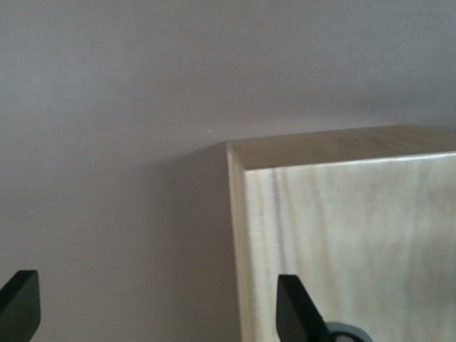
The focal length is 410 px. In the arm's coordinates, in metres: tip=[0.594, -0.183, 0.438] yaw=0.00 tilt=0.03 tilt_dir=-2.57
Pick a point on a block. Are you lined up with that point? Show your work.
Block: at (390, 218)
Where the gripper would land: (185, 154)
Error right in the image: about 0.208 m
Error up in the image: about -0.039 m
Image right, in the arm's axes = (cos(yaw), sin(yaw)) = (cos(0.00), sin(0.00)) = (1.000, 0.000)
Image up, in the arm's axes = (-sin(yaw), cos(yaw)) = (0.000, 1.000)
Move = error right * image right + error up * image up = 0.208 * (1.000, 0.000) + (-0.039) * (0.000, 1.000) = (0.208, -0.039) m
New position = tip + move = (0.594, -0.183) + (0.208, -0.039) = (0.802, -0.222) m
Length of the move = sqrt(0.208^2 + (-0.039)^2) = 0.212 m
Lined up (within 0.02 m)? 0.212 >= 0.02, so no
